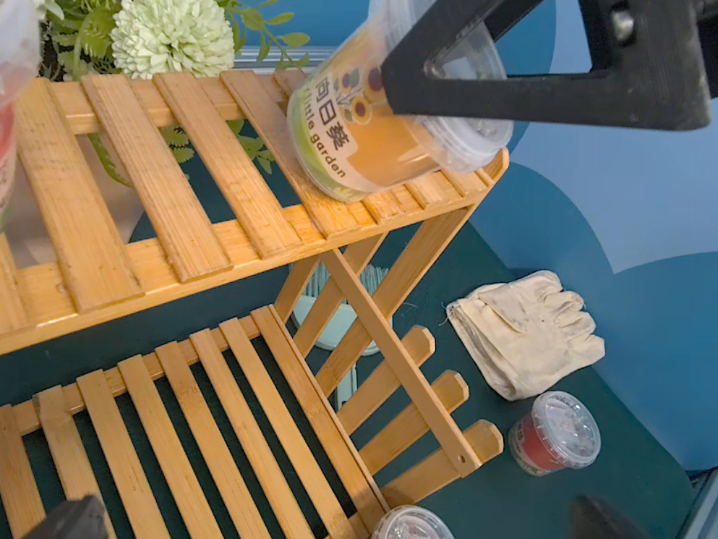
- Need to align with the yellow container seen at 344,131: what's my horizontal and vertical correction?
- right by 0.4 centimeters, up by 3.9 centimeters
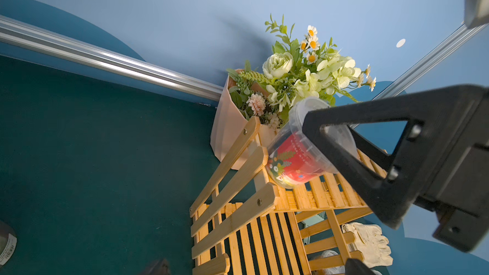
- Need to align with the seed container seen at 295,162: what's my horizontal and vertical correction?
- right by 3.4 centimeters, up by 1.3 centimeters
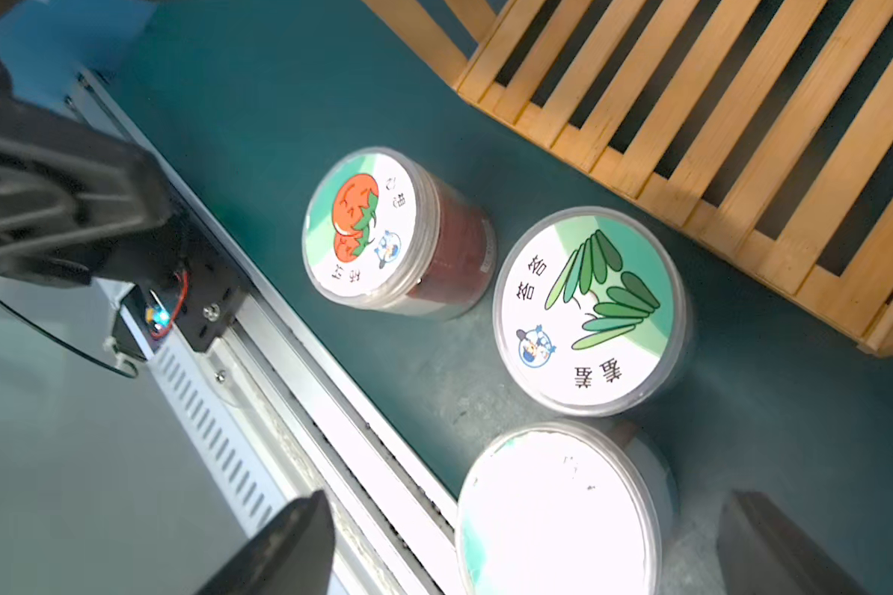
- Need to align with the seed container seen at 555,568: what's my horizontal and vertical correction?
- right by 1.4 centimeters, down by 10.2 centimeters
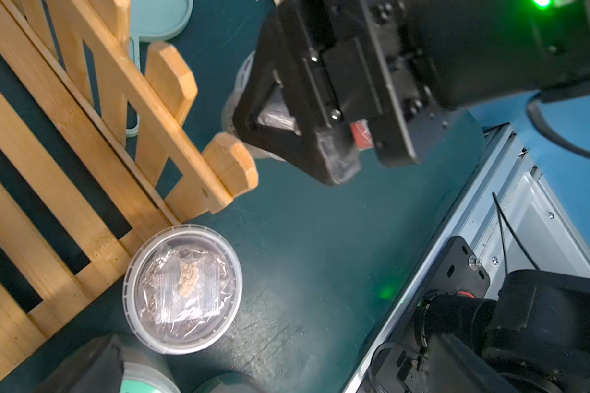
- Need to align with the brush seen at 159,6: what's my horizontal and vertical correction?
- left by 10.0 centimeters, up by 7.2 centimeters
